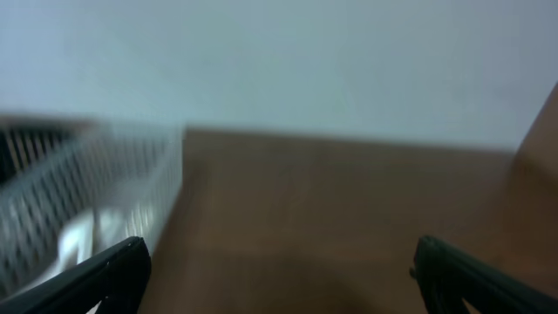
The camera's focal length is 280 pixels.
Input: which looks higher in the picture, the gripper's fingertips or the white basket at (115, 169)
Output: The white basket at (115, 169) is higher in the picture.
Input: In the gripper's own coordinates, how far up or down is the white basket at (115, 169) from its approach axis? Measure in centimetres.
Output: The up/down move of the end effector in its own frame that lines it up with the white basket at (115, 169) is 11.9 cm down.
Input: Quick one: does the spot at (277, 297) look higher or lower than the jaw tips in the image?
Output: The spot at (277, 297) is lower in the image.
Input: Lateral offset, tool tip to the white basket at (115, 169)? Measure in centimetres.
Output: Measured sideways from the fingers, the position of the white basket at (115, 169) is 23.9 cm left.
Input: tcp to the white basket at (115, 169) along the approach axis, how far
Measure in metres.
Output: Along where the gripper points, the separation between its tips and the white basket at (115, 169) is 0.294 m.
